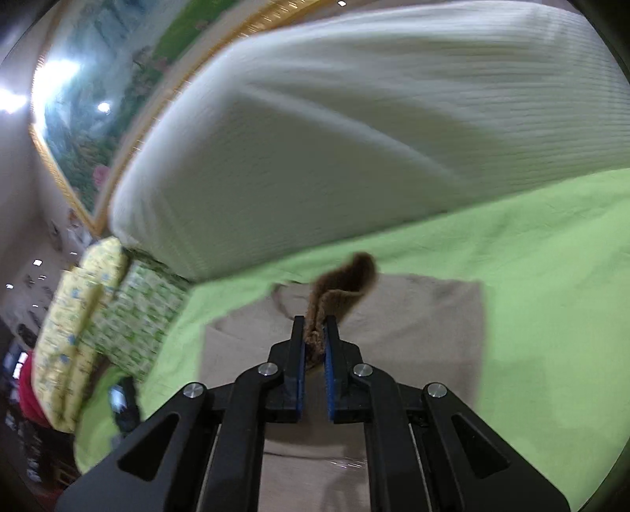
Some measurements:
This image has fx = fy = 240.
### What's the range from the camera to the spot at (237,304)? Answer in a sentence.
It's 0.441 meters away.

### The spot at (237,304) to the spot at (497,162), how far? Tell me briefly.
Somewhere around 0.489 meters.

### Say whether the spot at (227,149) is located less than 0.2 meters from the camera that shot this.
no

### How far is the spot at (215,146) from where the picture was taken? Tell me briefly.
Roughly 0.299 meters.

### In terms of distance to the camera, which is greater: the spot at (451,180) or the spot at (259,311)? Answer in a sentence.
My answer is the spot at (259,311).

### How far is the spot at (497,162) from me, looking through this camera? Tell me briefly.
Around 0.227 meters.

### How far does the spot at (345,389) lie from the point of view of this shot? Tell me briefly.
Depth: 0.070 meters.

